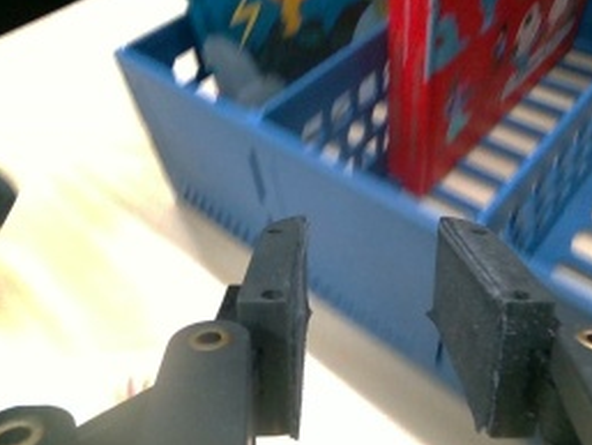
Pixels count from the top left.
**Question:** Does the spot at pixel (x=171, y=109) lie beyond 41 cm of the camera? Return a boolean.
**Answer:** False

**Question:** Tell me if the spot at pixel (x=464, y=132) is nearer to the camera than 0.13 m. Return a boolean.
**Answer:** False

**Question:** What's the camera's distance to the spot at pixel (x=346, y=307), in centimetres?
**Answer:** 20.6

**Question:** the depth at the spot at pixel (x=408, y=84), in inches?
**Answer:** 8.1

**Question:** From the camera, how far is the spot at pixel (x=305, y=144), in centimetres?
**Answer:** 19.9

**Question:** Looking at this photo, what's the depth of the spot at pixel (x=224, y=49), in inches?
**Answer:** 9.2

